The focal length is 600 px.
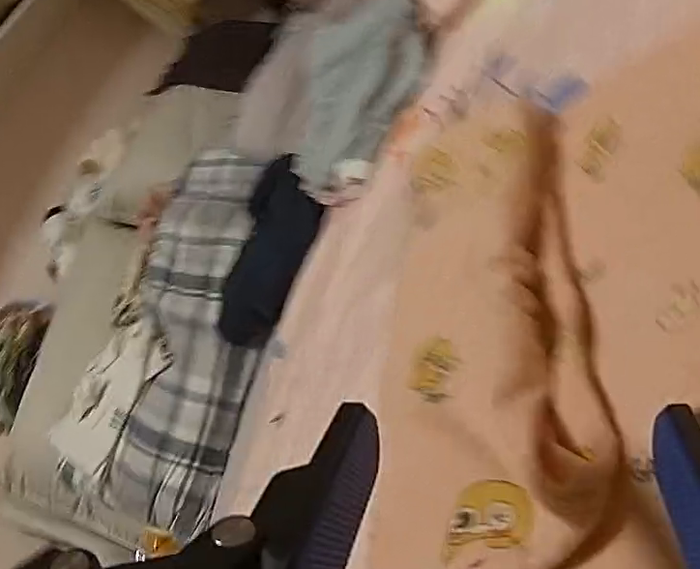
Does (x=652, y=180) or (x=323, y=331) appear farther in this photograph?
(x=323, y=331)

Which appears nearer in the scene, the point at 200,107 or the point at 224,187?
the point at 224,187

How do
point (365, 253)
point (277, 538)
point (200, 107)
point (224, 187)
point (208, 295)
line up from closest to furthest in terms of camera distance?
point (277, 538) → point (365, 253) → point (208, 295) → point (224, 187) → point (200, 107)

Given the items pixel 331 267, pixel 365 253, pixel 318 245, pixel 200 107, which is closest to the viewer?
pixel 365 253

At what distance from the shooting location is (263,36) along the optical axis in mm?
1565

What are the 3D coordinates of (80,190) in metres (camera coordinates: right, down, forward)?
(-0.781, -0.249, 1.545)

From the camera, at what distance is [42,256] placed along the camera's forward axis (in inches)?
59.89

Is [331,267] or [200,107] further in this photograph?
[200,107]

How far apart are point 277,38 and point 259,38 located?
0.244 ft

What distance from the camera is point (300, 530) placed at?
8.3 cm

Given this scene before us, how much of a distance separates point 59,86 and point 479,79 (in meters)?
1.662

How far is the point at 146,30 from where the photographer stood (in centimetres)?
178.3

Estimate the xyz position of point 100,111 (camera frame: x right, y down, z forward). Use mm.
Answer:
(-805, -506, 1672)

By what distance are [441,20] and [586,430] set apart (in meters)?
0.628

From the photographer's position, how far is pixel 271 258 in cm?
88.0

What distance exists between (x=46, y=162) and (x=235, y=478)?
4.107 ft

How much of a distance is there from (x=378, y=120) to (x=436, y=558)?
59.6 centimetres

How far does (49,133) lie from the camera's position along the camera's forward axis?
1621 mm

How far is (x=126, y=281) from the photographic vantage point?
3.968 ft

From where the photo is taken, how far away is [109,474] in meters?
0.964

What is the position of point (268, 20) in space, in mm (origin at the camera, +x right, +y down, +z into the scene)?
(-276, -756, 1615)

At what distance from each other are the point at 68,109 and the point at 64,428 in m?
1.053

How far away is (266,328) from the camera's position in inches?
37.92
